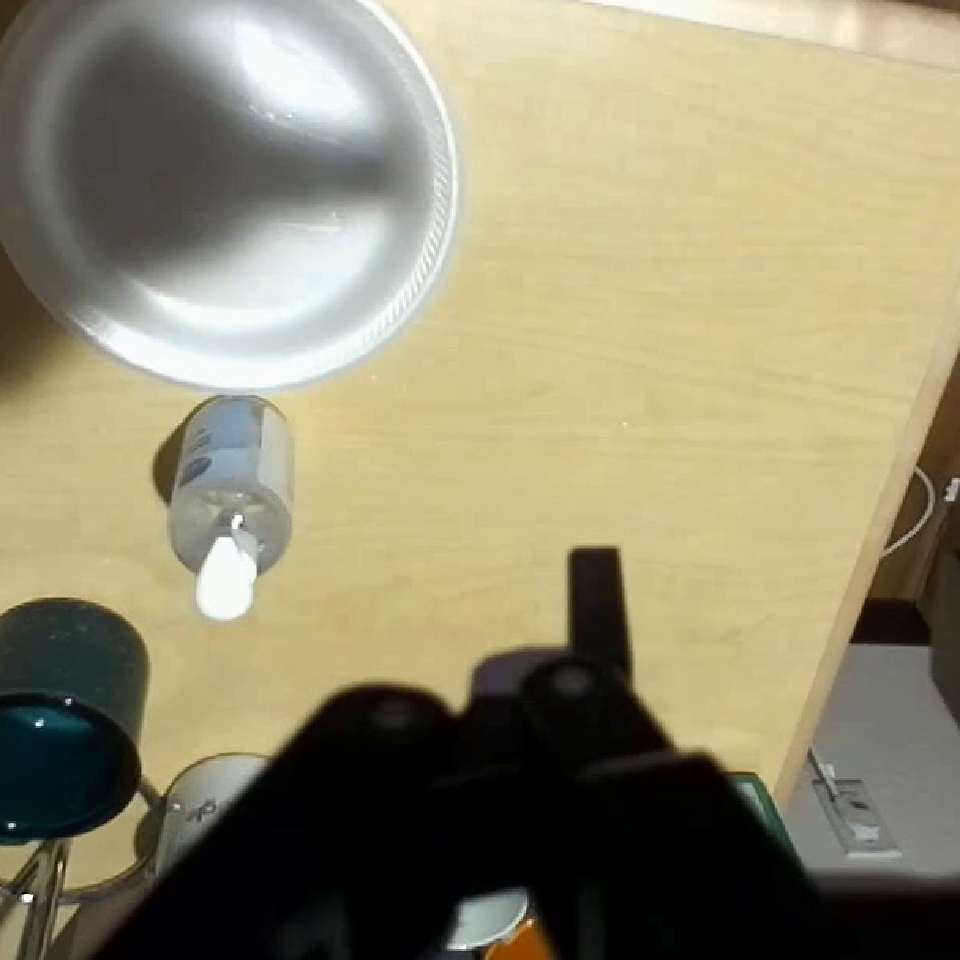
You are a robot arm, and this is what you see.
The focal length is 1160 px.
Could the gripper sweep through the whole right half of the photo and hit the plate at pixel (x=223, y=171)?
No.
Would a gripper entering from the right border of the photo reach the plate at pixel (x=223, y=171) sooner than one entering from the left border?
No.
